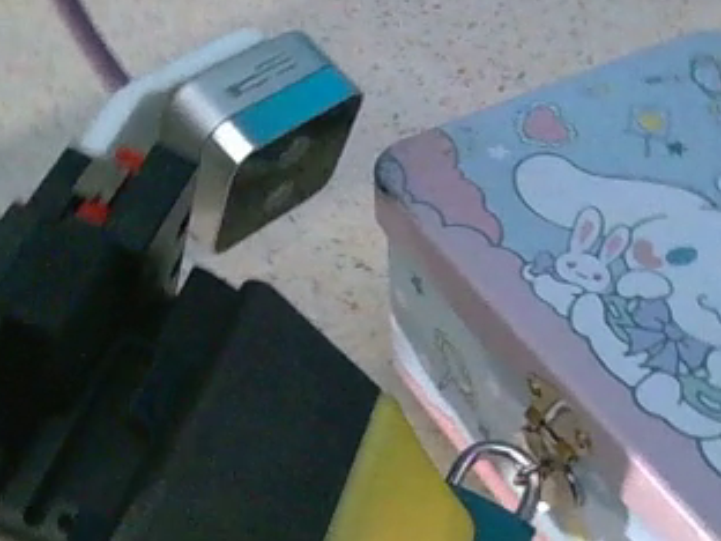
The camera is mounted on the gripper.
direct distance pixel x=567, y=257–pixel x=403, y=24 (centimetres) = 25.3
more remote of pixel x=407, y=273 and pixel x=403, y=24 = pixel x=403, y=24
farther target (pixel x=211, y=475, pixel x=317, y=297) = pixel x=317, y=297
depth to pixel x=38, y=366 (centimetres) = 14.9
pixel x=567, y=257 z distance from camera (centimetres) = 20.9
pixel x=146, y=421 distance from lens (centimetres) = 16.2
